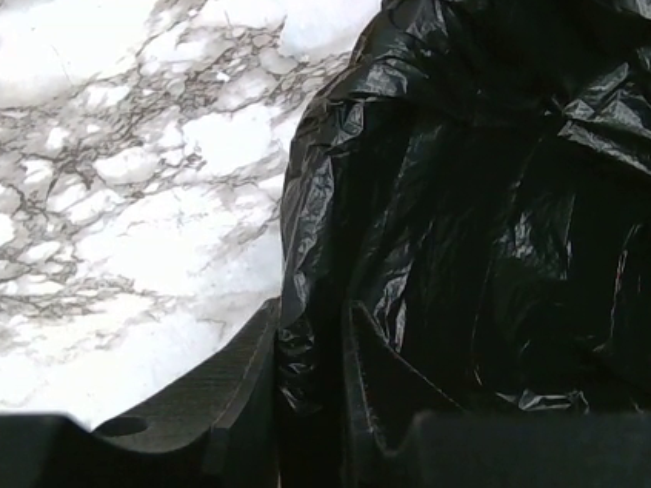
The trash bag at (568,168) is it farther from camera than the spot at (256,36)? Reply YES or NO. NO.
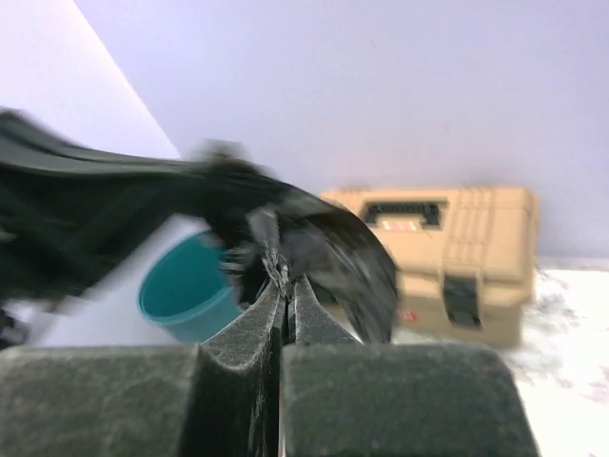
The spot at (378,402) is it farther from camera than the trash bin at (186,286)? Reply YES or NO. NO.
